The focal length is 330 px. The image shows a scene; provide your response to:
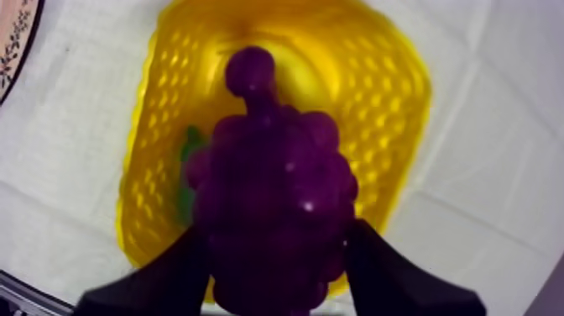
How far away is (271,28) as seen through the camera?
24.7 cm

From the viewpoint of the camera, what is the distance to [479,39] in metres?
0.30

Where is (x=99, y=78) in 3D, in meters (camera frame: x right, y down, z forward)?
(-0.167, -0.070, 0.242)

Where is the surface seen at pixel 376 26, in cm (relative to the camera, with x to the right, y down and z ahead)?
(5.4, -8.4, 18.9)

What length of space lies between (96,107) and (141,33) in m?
0.08

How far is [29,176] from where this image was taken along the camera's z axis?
249 millimetres

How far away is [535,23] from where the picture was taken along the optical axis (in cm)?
31.0

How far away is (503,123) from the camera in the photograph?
0.34 metres

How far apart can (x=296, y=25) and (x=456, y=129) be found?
0.684ft

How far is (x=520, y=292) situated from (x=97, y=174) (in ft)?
2.27

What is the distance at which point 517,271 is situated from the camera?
44.3 centimetres

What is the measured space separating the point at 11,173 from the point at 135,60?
0.599 feet

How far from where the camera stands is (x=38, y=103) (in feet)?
0.77

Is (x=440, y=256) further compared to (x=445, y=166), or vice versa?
(x=440, y=256)

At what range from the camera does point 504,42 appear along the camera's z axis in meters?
0.31

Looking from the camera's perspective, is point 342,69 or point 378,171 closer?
point 378,171

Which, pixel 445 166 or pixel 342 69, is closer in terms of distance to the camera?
pixel 342 69

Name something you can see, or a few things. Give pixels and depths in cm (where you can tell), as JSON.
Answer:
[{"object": "grapes", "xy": [273, 168]}, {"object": "basket", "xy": [394, 92], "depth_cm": 23.0}]
